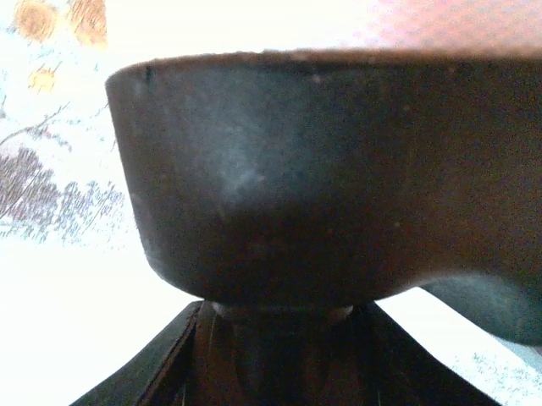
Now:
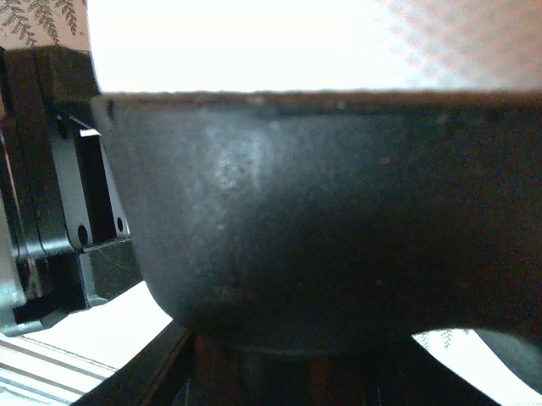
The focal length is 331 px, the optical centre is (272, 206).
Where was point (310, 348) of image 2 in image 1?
moved
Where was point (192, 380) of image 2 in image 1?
on the gripper
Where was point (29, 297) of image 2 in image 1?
out of view
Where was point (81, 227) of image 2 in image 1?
out of view
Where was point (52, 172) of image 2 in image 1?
out of view
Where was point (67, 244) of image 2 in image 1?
out of view
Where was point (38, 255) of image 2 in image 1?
out of view
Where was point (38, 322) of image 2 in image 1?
out of view
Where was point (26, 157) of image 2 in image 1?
out of view
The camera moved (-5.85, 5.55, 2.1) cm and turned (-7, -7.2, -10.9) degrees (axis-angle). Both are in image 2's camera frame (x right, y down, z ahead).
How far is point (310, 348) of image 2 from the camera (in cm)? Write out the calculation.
Same point in image 1: it moved, so can't triangulate
Estimated depth ≈ 6.2 cm
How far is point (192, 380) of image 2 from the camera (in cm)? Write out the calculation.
Same point in image 1: it moves with the camera, so can't triangulate
Estimated depth ≈ 7.0 cm
